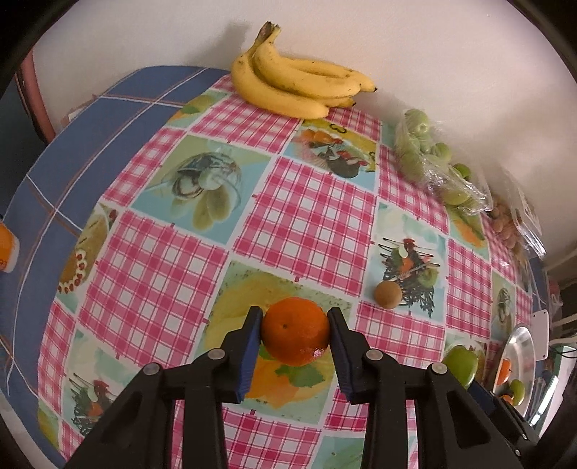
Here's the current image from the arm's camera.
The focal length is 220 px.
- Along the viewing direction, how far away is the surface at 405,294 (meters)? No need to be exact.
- 0.21 m
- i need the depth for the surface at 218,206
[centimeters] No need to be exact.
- 20 cm
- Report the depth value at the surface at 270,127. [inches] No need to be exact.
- 10 in
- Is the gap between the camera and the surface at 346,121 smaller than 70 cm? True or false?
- true
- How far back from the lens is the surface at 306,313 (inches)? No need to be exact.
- 4 in
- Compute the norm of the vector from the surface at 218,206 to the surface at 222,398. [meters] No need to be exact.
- 0.17 m
